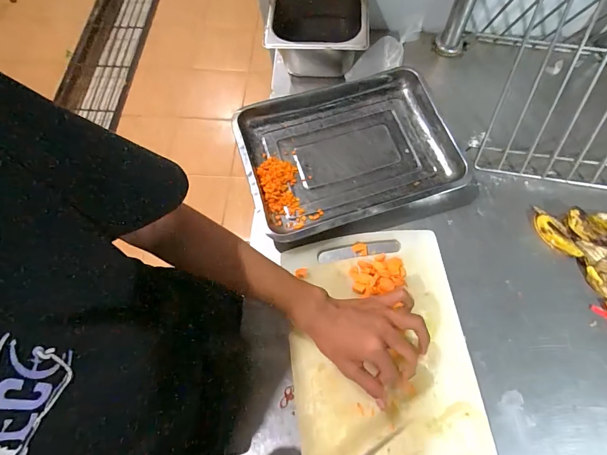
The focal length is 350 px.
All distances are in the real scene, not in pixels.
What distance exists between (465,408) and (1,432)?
0.468 m

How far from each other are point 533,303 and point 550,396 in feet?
0.402

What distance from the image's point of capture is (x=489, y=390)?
1.551 feet

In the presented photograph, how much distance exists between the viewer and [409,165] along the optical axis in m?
0.587

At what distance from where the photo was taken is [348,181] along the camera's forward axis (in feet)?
1.934

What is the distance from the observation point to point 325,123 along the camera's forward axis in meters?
0.622

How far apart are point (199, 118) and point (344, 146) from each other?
4.121 feet

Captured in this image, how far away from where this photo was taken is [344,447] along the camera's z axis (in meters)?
0.445

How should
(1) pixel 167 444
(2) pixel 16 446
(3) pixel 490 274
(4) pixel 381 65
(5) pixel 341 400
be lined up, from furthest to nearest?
(4) pixel 381 65 > (3) pixel 490 274 > (5) pixel 341 400 > (1) pixel 167 444 > (2) pixel 16 446

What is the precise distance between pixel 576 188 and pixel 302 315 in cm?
48.9

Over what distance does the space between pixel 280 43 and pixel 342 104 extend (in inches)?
5.66

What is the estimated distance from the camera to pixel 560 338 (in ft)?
1.595

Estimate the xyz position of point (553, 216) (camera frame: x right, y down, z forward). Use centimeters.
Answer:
(39.9, -1.9, 53.6)

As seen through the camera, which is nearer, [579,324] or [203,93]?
[579,324]

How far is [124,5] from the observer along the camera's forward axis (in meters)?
1.962

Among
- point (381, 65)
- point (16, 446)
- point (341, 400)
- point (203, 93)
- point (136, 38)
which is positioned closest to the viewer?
point (16, 446)

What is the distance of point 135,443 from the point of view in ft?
1.344

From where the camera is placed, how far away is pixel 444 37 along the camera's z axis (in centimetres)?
64.2

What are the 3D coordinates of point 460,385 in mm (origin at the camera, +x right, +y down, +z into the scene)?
(210, 210, 468)

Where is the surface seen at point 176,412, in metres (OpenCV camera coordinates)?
(-0.146, 0.214, 0.433)

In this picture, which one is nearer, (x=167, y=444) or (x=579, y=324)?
(x=167, y=444)

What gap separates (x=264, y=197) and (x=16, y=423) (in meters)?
0.405

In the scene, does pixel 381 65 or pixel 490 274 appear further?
pixel 381 65
